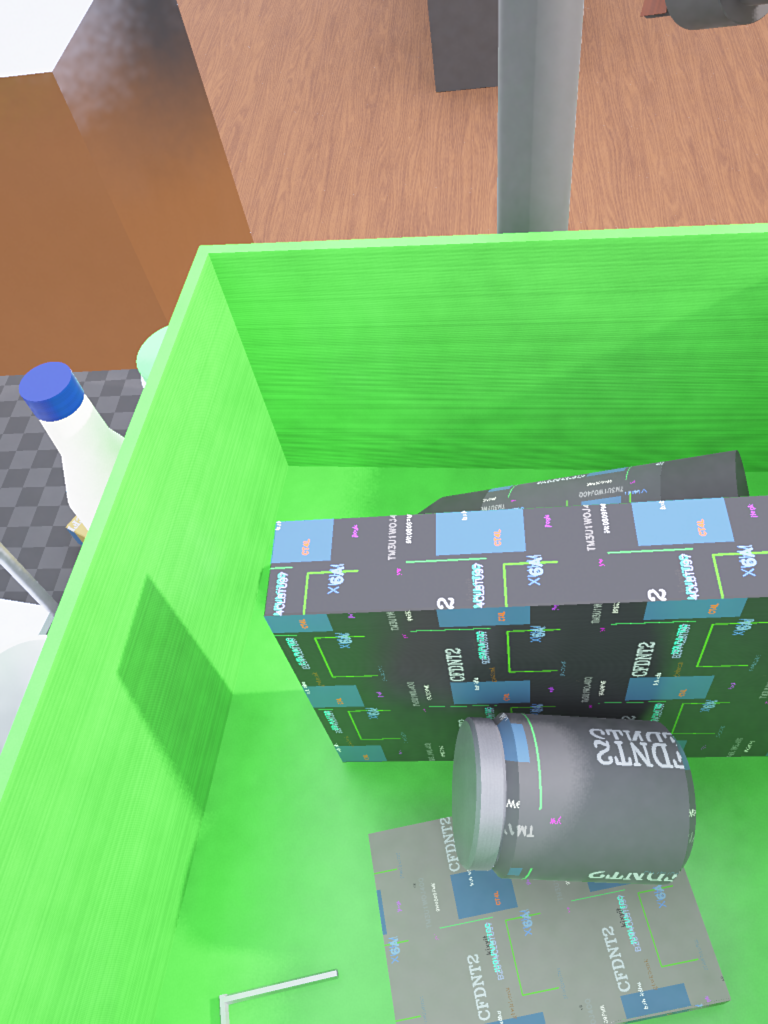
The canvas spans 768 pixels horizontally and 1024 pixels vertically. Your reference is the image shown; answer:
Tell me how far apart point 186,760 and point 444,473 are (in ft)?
0.977

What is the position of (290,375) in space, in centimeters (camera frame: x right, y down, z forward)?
(-6.8, -10.0, 61.2)

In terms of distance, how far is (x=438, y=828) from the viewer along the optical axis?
0.496 metres

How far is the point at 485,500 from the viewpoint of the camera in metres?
0.533

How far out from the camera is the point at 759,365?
547 millimetres

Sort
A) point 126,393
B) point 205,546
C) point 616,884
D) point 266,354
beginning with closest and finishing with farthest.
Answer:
point 616,884, point 205,546, point 266,354, point 126,393

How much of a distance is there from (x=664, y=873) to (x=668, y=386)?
12.33 inches

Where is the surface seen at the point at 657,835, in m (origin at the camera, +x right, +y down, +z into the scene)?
(0.133, 0.157, 0.407)

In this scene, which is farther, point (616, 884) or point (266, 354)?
point (266, 354)

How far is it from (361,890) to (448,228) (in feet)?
6.722

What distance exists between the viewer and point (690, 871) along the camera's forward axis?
483 millimetres

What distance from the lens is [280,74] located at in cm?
290.8

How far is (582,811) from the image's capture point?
405 mm

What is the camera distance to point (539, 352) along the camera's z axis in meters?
0.562

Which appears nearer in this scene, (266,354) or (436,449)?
(266,354)

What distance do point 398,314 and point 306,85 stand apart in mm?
2653

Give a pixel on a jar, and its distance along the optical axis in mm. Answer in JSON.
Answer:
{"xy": [572, 799], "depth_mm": 406}

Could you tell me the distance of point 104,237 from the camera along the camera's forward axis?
1.364 meters
